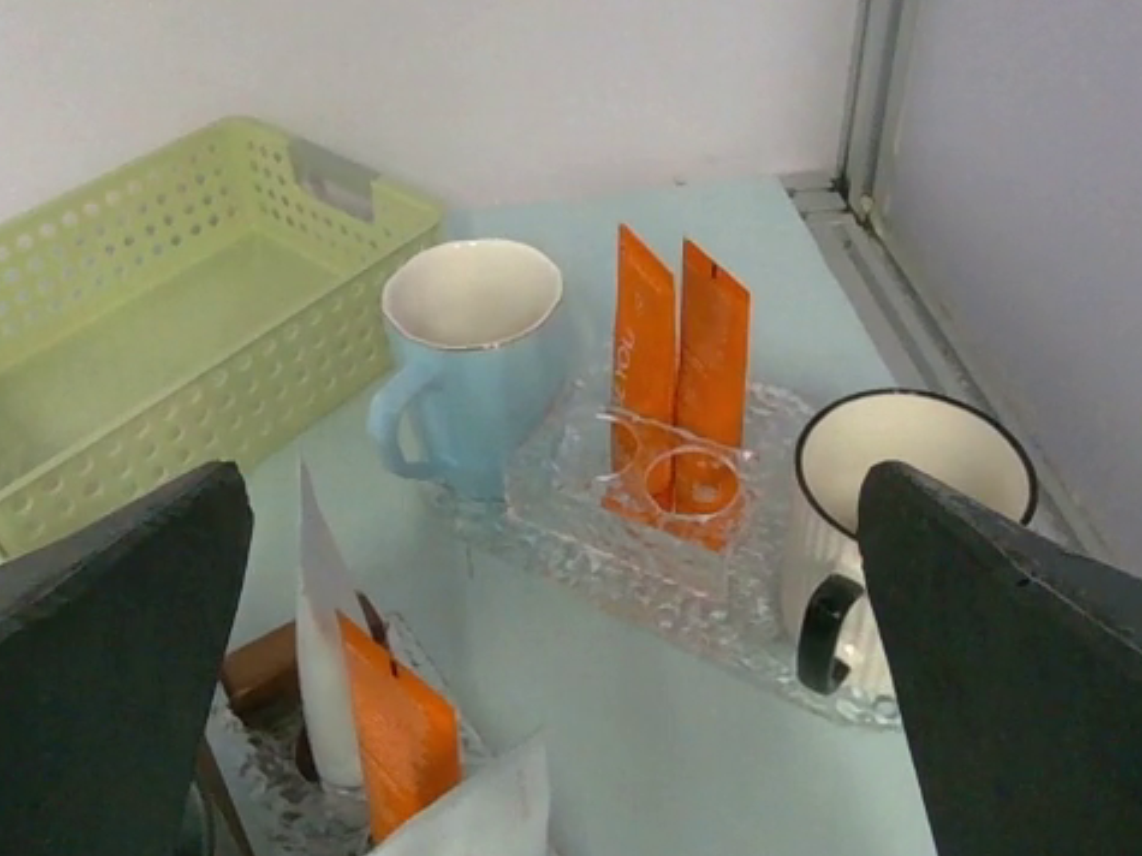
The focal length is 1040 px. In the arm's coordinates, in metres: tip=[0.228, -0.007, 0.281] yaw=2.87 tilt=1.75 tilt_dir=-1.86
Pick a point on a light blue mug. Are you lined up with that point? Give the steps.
Light blue mug: pixel (496, 369)
Going straight down, the gripper lands: below the picture
Error right in the picture ≈ -0.039 m
Error up in the picture ≈ 0.234 m
Picture right, in the arm's axes = (cos(yaw), sin(yaw)) = (cos(2.87), sin(2.87)) = (-0.963, 0.268)
Picture up, in the arm's axes = (-sin(yaw), cos(yaw)) = (-0.268, -0.963)
Move = error right × picture right + error up × picture up = -0.039 × (-0.963, 0.268) + 0.234 × (-0.268, -0.963) = (-0.025, -0.236) m
Target = tip + move = (0.228, -0.007) + (-0.025, -0.236) = (0.203, -0.243) m
Distance to move = √((-0.025)² + (-0.236)²) = 0.237 m
Lined up (within 0.02 m)? 0.237 ≥ 0.02, so no
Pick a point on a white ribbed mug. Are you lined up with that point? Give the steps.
White ribbed mug: pixel (900, 424)
Going straight down, the gripper lands: below the picture
Error right in the picture ≈ 0.125 m
Error up in the picture ≈ 0.201 m
Picture right, in the arm's axes = (cos(yaw), sin(yaw)) = (cos(2.87), sin(2.87)) = (-0.963, 0.268)
Picture up, in the arm's axes = (-sin(yaw), cos(yaw)) = (-0.268, -0.963)
Move = error right × picture right + error up × picture up = 0.125 × (-0.963, 0.268) + 0.201 × (-0.268, -0.963) = (-0.174, -0.160) m
Target = tip + move = (0.228, -0.007) + (-0.174, -0.160) = (0.054, -0.167) m
Distance to move = √((-0.174)² + (-0.160)²) = 0.236 m
Lined up (within 0.02 m)? 0.236 ≥ 0.02, so no
